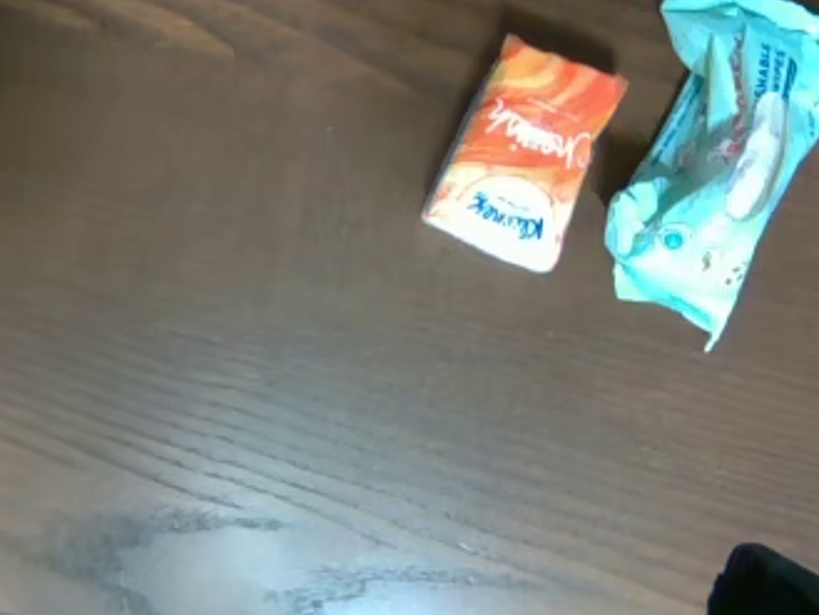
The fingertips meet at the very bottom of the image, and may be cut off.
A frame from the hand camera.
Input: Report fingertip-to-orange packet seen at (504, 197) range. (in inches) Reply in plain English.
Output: It measures 8.5 inches.
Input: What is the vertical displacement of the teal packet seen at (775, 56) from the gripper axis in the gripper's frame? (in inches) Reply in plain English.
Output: 1.1 inches up in the wrist view.
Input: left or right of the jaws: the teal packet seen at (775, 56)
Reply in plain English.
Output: I'm going with right.
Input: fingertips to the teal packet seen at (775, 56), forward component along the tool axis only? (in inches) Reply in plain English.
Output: The teal packet seen at (775, 56): 8.2 inches.
